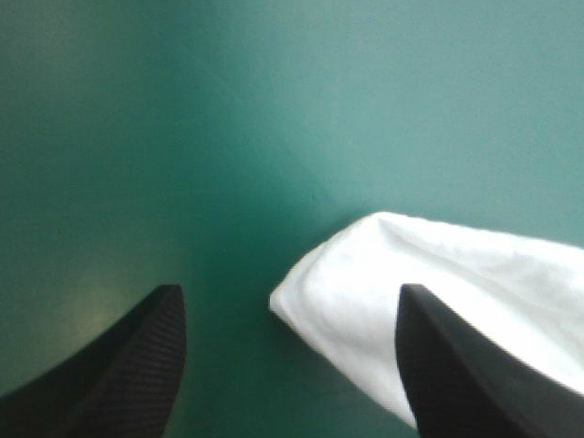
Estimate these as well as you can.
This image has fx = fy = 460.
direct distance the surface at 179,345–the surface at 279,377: 6.6 centimetres
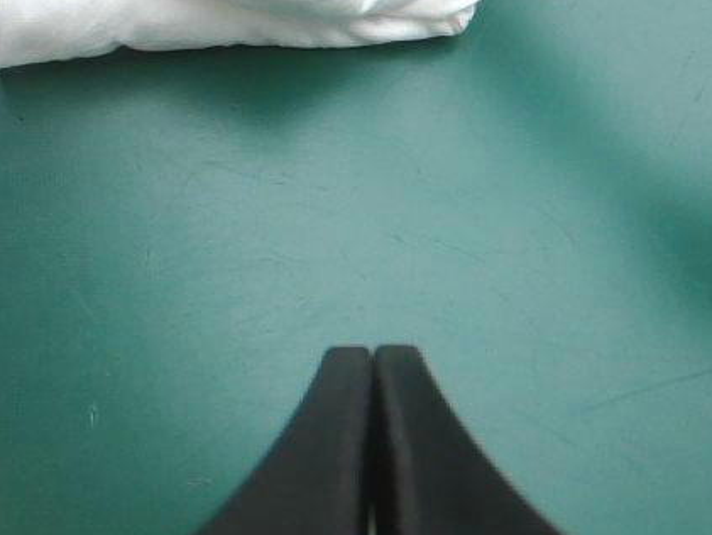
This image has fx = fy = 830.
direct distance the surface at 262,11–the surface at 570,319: 20.1 centimetres
